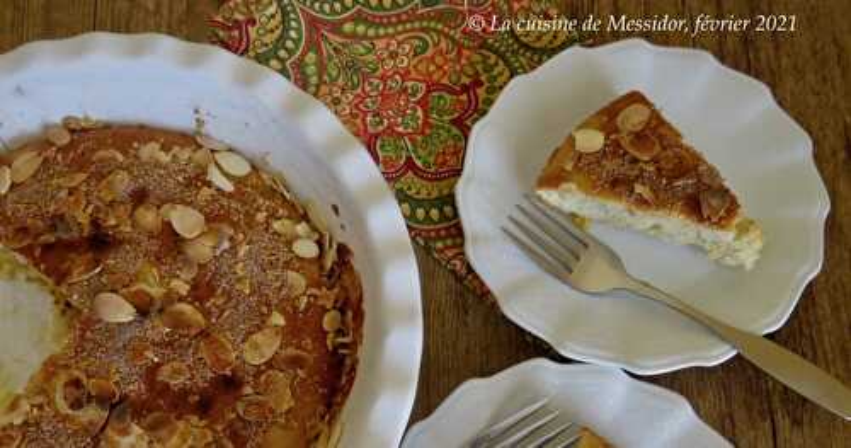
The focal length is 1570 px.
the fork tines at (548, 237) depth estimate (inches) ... 32.0
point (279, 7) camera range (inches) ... 33.5
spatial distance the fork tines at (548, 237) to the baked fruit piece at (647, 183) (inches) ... 2.3
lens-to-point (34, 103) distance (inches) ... 29.9
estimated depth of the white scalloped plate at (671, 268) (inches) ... 32.1
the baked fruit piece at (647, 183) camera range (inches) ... 31.9
